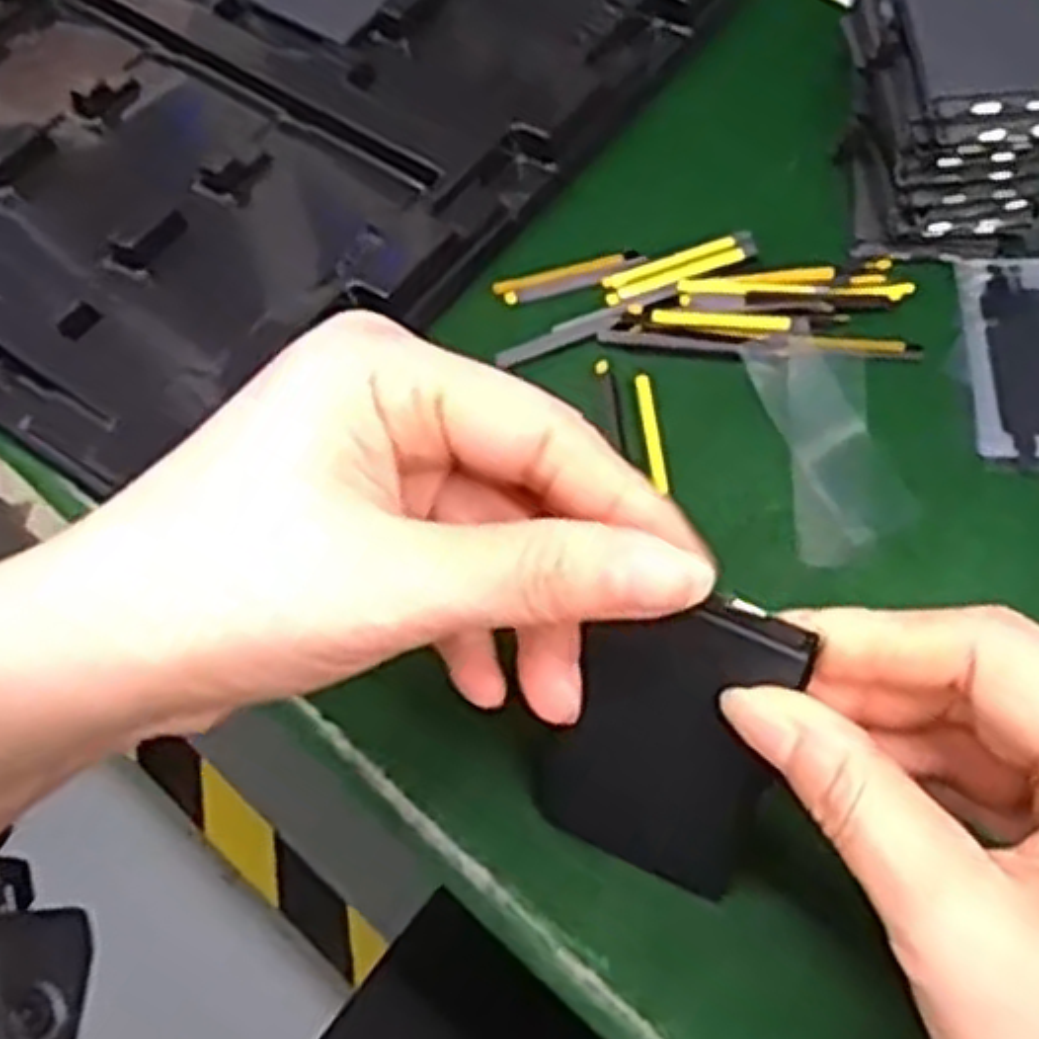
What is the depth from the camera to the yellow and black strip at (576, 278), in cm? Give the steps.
Edges: (492, 295), (642, 258)
True size across the view ≈ 4.6 cm
Apparent size = √((642 - 492)² + (295 - 258)²) = 154 px
Focal length ≈ 1300 px
Distance from the camera = focal length × true size / apparent size = 1300 × 4.6 / 154 = 38.8 cm
